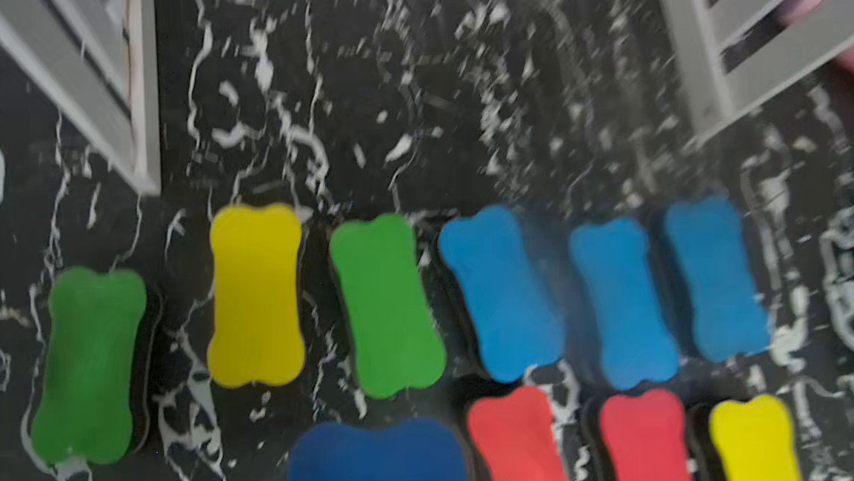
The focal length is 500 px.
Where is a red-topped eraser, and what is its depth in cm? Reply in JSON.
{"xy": [639, 422], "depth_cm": 21.6}
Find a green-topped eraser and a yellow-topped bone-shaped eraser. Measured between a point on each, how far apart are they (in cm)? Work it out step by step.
Green-topped eraser: at (398, 342), depth ~ 21.1 cm
Yellow-topped bone-shaped eraser: at (259, 348), depth ~ 20.5 cm
Offset across the image ~ 5.7 cm
Depth offset = 21.1 - 20.5 = 0.6 cm
Distance = sqrt(offset across the image**2 + depth offset**2) = sqrt(5.7**2 + 0.6**2) = 5.7 cm
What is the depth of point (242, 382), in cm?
20.2
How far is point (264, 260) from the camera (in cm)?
21.2
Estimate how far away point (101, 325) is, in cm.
20.0
